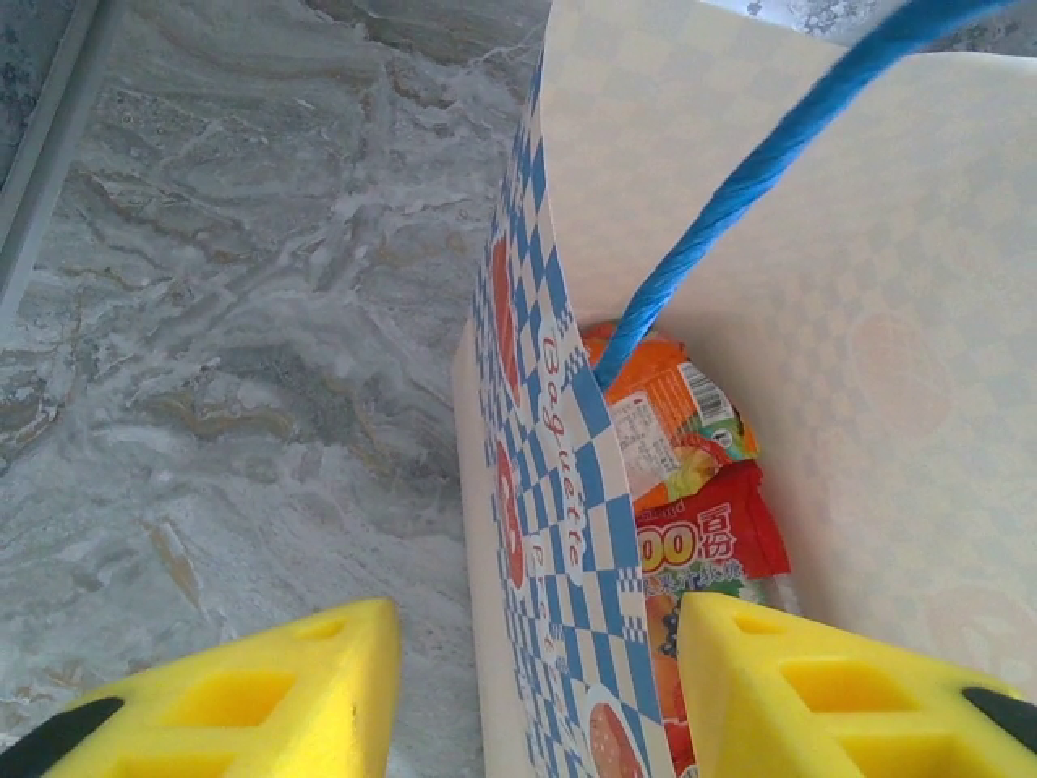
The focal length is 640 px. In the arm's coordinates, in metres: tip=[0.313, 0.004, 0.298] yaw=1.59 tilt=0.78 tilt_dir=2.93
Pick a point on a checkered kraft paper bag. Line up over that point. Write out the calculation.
Checkered kraft paper bag: pixel (545, 422)
Where the gripper would land: (426, 600)
Offset right in the picture ≈ 0.013 m
Offset up in the picture ≈ 0.045 m
Picture right, in the arm's axes = (cos(yaw), sin(yaw)) = (cos(1.59), sin(1.59)) = (-0.019, 1.000)
Picture up, in the arm's axes = (-sin(yaw), cos(yaw)) = (-1.000, -0.019)
Move = offset right * picture right + offset up * picture up = 0.013 * (-0.019, 1.000) + 0.045 * (-1.000, -0.019) = (-0.045, 0.012) m
Goal = tip + move = (0.313, 0.004) + (-0.045, 0.012) = (0.268, 0.016) m
Distance to move = sqrt((-0.045)^2 + 0.012^2) = 0.047 m
Lined up to begin with (within 0.02 m)? 0.047 >= 0.02, so no
